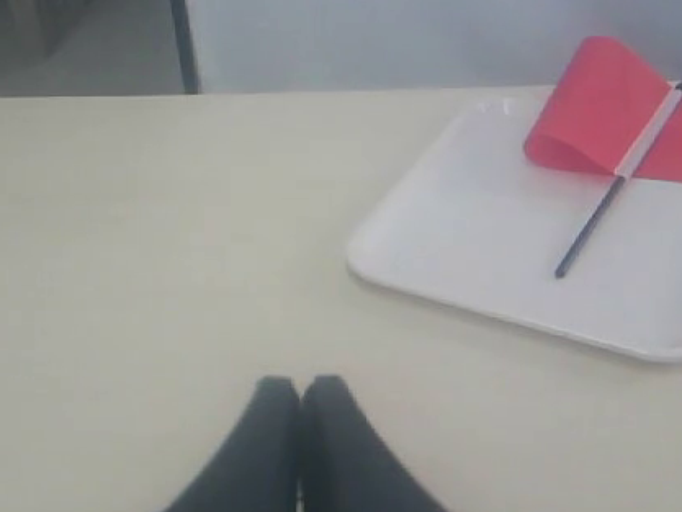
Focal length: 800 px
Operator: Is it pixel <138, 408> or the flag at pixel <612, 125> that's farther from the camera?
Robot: The flag at pixel <612, 125>
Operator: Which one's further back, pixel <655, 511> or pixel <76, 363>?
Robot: Pixel <76, 363>
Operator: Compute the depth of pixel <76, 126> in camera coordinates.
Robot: 63.1 cm
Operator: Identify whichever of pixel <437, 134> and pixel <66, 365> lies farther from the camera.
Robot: Pixel <437, 134>
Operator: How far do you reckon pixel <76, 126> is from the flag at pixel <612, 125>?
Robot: 39.9 cm
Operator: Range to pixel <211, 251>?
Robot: 48.2 cm
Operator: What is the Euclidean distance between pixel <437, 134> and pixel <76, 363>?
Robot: 31.7 cm
